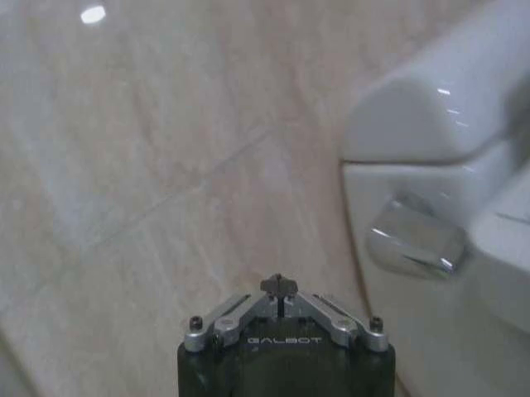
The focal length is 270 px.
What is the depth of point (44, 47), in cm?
25.2
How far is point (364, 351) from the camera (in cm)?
11.9
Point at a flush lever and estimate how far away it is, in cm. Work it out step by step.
Location: (409, 241)
Endpoints: (378, 217), (454, 272)
Size in pixels = √((454 - 378)² + (272 - 217)²) = 94 px
Real size ≈ 7.1 cm
Distance from the camera = focal length × real size / size in pixels = 270 × 7.1 / 94 = 20.4 cm
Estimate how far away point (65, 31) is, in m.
0.256
